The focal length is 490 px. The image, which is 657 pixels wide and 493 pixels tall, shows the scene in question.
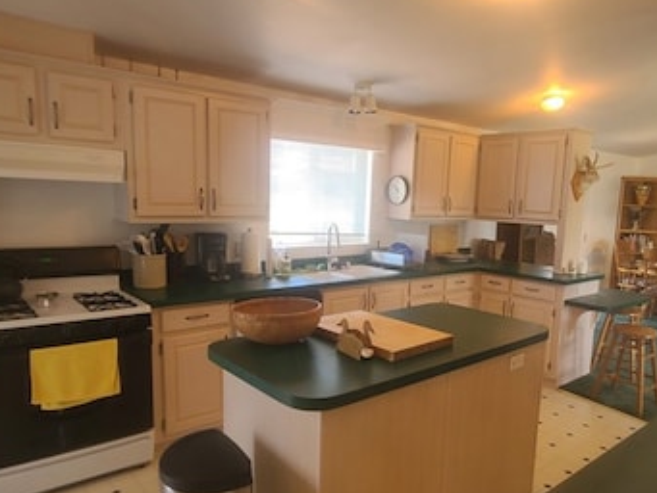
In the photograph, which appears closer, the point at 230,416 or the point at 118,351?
the point at 230,416

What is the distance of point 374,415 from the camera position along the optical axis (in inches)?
62.5

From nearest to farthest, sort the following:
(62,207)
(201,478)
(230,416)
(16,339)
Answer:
(201,478), (230,416), (16,339), (62,207)

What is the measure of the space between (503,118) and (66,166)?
12.8ft

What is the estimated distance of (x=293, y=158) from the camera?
162 inches

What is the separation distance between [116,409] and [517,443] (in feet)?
6.70

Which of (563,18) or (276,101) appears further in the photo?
(276,101)

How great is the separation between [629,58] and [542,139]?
0.94 metres

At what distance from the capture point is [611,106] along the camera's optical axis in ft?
15.1

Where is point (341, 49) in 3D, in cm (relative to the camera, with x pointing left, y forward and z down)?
(-11, 310, -120)

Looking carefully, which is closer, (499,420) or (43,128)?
(499,420)

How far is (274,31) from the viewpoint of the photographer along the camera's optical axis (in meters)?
2.86

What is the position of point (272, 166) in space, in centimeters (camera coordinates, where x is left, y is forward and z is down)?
(41, 399, -61)

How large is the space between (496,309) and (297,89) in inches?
98.7

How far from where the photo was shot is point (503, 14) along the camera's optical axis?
2692 mm

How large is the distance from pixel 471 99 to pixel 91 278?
3222 millimetres

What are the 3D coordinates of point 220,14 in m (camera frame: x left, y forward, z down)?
(0.53, 2.66, -1.17)

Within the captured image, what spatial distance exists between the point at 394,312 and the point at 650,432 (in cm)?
129

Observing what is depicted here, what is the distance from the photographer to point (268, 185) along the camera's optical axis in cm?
351

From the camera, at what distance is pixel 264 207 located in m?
3.50

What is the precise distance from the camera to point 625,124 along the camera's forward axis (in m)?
5.36

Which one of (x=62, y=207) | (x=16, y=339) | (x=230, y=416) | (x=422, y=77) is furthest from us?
(x=422, y=77)

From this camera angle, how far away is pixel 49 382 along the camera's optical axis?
2401 millimetres
